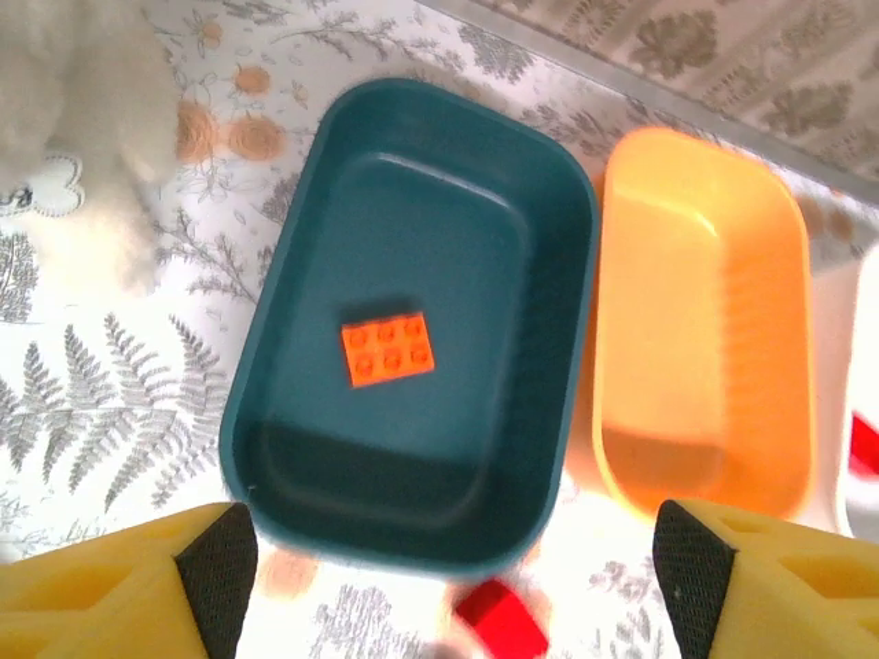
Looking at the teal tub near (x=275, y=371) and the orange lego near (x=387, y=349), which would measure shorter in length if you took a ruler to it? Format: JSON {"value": "orange lego"}
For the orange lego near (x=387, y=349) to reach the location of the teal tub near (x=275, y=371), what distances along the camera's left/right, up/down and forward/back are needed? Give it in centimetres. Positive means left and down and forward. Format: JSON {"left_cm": 6.1, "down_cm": 1.2, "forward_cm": -0.8}
